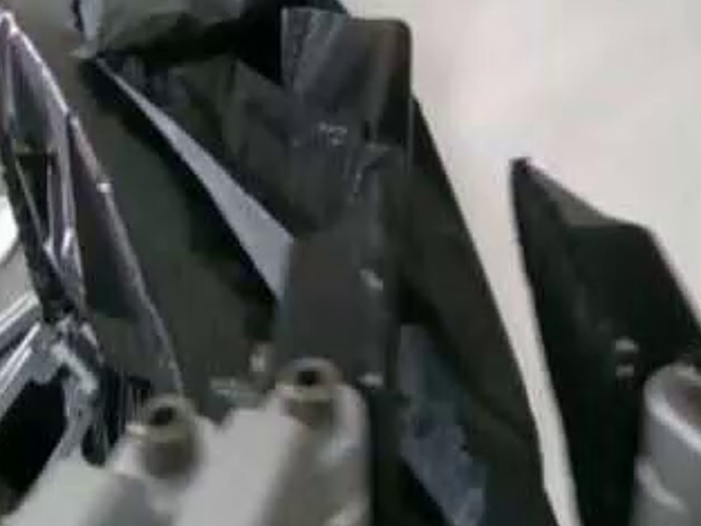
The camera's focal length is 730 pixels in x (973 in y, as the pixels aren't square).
[request] distance between the spot at 57,95 and the spot at 43,124, in centimeters? Number only.
[reply] 0.9
[request] distance between the spot at 72,79 and the spot at 157,95, in centimeters? Number only.
[reply] 2.1
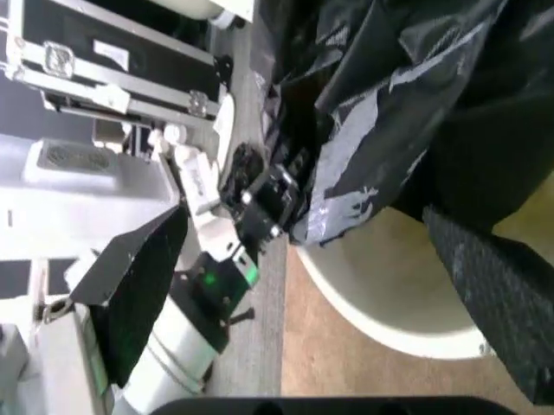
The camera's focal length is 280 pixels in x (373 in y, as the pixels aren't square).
[request] distance between the spot at 94,155 and the spot at 160,177, in centimeters? Number only.
[reply] 36.5
[request] distance between the spot at 235,101 and the spot at 250,155, in centimeters? Number only.
[reply] 26.2
